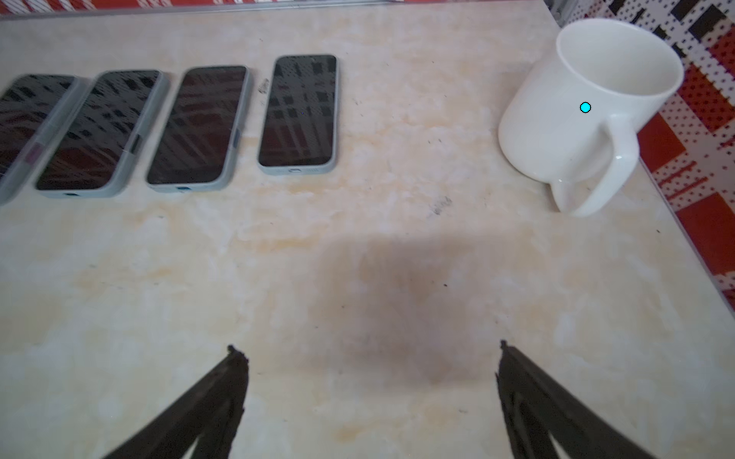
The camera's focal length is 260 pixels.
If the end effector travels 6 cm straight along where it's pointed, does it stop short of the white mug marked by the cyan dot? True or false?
true
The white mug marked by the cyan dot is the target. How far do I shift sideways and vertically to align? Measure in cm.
14.3 cm to the right and 7.6 cm up should do it.
